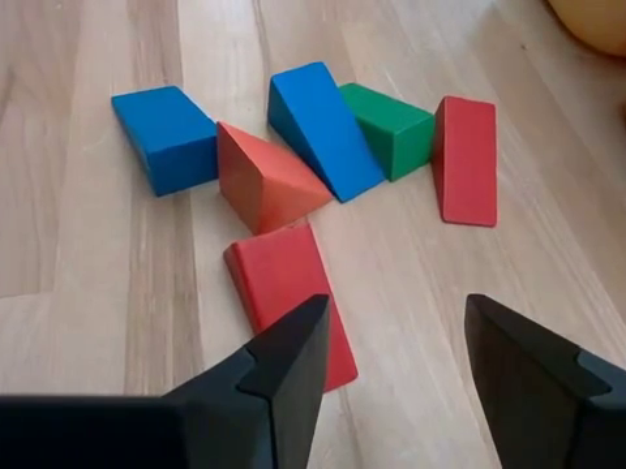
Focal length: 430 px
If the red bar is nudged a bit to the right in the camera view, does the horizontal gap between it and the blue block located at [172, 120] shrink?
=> no
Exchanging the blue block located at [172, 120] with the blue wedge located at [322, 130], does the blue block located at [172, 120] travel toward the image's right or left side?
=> right
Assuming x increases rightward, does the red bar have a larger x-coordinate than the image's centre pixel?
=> yes
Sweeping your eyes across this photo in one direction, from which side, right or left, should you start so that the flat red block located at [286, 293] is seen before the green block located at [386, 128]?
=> left
